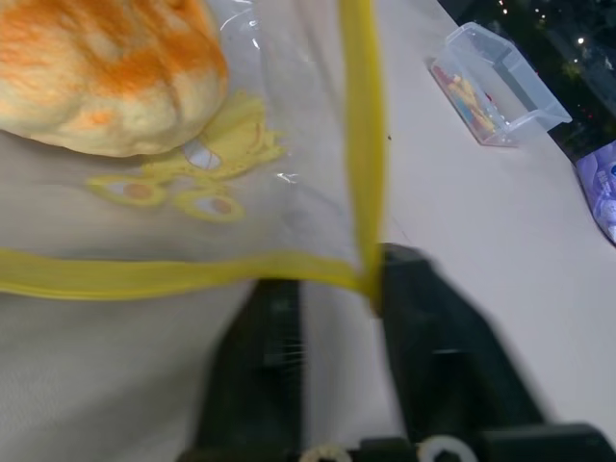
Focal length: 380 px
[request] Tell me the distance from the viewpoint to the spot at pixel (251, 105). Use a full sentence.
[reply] The spot at pixel (251, 105) has a depth from the camera of 16.8 cm.
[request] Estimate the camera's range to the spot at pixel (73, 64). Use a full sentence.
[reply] The range from the camera to the spot at pixel (73, 64) is 9.7 cm.
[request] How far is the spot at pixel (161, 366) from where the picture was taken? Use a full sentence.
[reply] Along the camera's viewing axis, the spot at pixel (161, 366) is 9.5 cm out.
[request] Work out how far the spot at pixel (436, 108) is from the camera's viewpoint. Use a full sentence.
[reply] The range from the camera to the spot at pixel (436, 108) is 32.9 cm.
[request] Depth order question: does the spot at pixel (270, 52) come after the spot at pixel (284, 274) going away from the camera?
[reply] yep
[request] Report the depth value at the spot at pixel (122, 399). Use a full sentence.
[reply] The estimated depth of the spot at pixel (122, 399) from the camera is 9.2 cm.
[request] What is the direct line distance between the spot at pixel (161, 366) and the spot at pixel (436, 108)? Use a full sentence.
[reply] The estimated distance from the spot at pixel (436, 108) to the spot at pixel (161, 366) is 31.3 cm.
